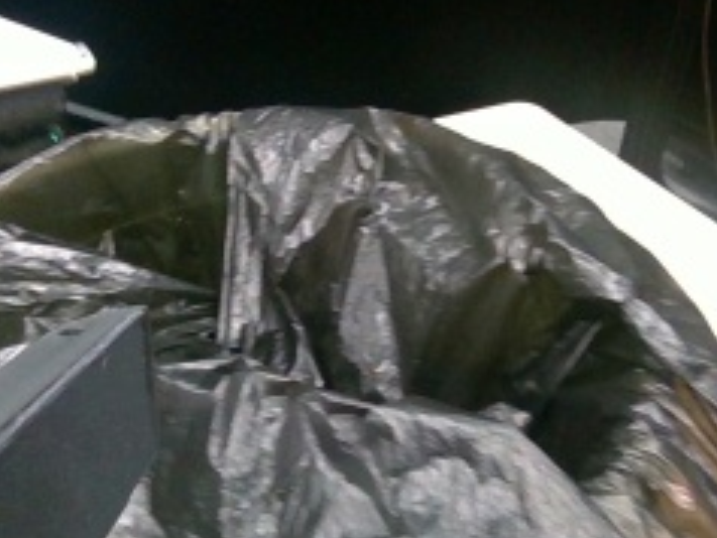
(1) How far away does the spot at pixel (98, 200) sit from the point where this was shot? In m, please. Tell me briefly.
Solution: 0.240 metres or so.
(2) What's the range from the camera to the spot at pixel (113, 421)? In m, please. Answer in a sentence.
Solution: The camera is 0.085 metres from the spot at pixel (113, 421).
(3) Tell me the distance from the camera to the spot at pixel (89, 397). In m, please. Tell me briefly.
Solution: Looks like 0.079 metres.
